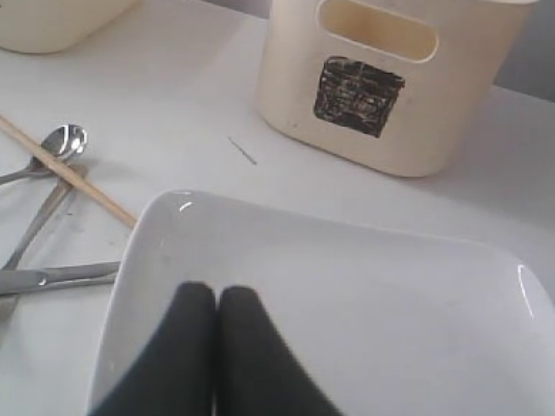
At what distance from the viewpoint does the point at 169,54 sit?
1.969 ft

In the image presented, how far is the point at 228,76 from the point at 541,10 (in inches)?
14.26

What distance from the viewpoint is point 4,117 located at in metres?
0.466

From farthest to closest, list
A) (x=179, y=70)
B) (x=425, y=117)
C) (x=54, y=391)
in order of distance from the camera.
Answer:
(x=179, y=70) > (x=425, y=117) > (x=54, y=391)

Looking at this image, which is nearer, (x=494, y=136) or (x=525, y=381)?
(x=525, y=381)

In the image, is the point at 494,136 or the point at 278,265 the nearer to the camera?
the point at 278,265

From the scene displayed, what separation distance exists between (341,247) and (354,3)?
157 mm

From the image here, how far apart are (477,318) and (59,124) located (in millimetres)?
293

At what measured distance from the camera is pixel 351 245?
421 mm

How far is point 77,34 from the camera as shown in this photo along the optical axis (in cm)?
57.2

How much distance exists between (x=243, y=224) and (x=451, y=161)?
223mm

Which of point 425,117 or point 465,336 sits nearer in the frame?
point 465,336

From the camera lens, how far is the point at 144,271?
36.1 centimetres

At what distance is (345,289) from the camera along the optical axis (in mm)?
398

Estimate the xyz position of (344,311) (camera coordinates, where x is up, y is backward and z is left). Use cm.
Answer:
(-5.4, -38.4, -3.5)

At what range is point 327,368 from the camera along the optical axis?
35.1cm

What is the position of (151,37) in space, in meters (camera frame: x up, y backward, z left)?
(0.155, -0.622, 0.114)

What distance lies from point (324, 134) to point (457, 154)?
121mm

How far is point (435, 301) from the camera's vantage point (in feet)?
1.336

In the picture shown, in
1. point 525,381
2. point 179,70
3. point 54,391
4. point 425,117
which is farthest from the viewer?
point 179,70

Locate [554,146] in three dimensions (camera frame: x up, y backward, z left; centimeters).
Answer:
(5.4, -61.6, -23.2)

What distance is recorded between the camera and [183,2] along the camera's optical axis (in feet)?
2.323

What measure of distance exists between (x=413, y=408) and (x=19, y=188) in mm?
247
